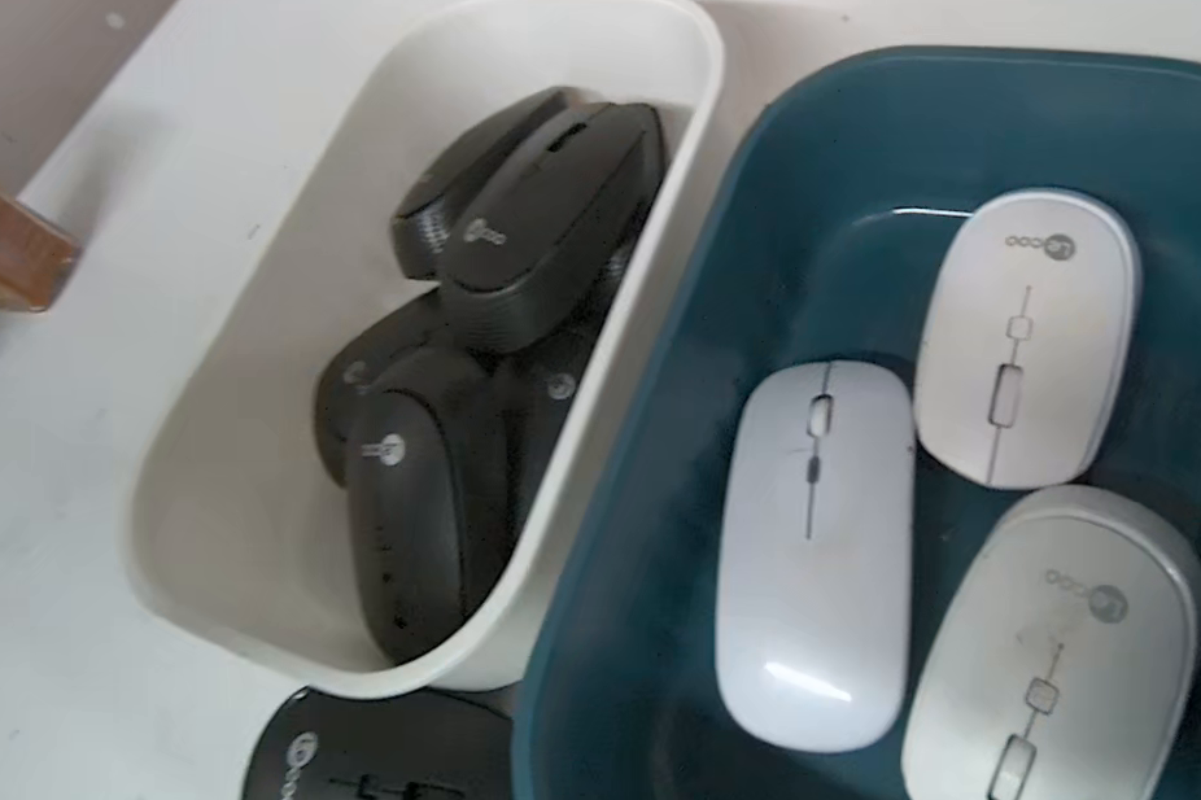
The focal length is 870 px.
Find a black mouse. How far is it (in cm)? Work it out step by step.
Pixel: (428, 435)
Edge pixels: (348, 505), (509, 501)
Span in the image = √((509 - 348)² + (505 - 501)²) = 161 px
Real span ≈ 5.3 cm
Distance from the camera = focal length · real span / span in the image = 870 · 5.3 / 161 = 28.6 cm
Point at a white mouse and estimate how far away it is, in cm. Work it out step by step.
Pixel: (826, 440)
Edge pixels: (720, 552), (909, 559)
Span in the image = √((909 - 720)² + (559 - 552)²) = 189 px
Real span ≈ 5.5 cm
Distance from the camera = focal length · real span / span in the image = 870 · 5.5 / 189 = 25.3 cm
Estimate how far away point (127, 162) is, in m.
0.502
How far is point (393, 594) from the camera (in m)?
0.278
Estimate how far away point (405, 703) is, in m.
0.272
